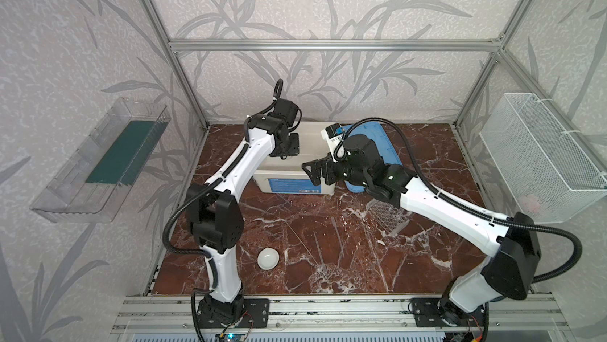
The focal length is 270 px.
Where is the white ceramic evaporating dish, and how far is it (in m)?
(268, 258), 0.839 m
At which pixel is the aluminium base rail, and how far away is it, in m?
(136, 314), 0.766 m
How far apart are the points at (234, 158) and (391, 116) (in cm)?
88.6
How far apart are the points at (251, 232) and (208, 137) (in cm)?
51.1
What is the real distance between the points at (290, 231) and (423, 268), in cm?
44.0
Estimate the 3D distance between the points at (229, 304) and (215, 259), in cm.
16.3
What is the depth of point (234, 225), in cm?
51.6
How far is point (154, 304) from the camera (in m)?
0.782
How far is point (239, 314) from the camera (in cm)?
68.1
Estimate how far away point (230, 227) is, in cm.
50.2
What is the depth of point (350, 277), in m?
0.819
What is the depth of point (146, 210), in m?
0.882
